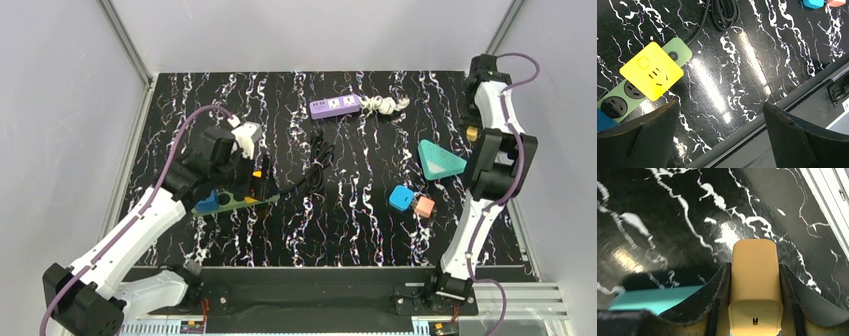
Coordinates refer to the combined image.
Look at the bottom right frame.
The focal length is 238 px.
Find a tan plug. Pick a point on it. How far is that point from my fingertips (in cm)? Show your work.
Where the fingertips would meet: at (755, 268), depth ≈ 14.9 cm
Tan plug: at (754, 272), depth ≈ 12.3 cm
Forward = object depth − fingertip depth = 12.3 − 14.9 = -2.6 cm
Right of the fingertips ≈ 0.0 cm
Down from the fingertips ≈ -0.1 cm
Total distance = √(forward² + right² + down²) = √((-2.6)² + 0.0² + (-0.1)²) = 2.6 cm
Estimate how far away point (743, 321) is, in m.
0.122
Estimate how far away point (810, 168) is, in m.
0.225
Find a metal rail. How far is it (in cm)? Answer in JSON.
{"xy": [817, 169], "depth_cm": 22.7}
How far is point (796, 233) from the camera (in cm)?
24.6
